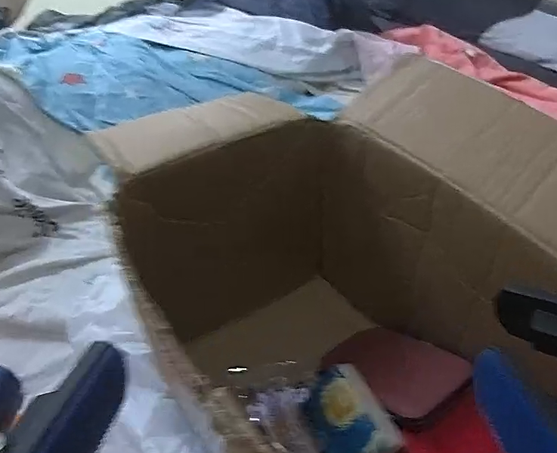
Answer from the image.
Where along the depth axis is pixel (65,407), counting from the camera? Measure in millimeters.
82 millimeters from the camera.
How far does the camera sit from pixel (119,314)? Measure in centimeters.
It's about 35.1 centimeters away.
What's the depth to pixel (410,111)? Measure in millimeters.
About 286 millimeters.
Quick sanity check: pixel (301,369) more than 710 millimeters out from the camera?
no
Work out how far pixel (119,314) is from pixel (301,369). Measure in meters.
approx 0.149 meters
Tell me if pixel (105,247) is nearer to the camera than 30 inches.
yes
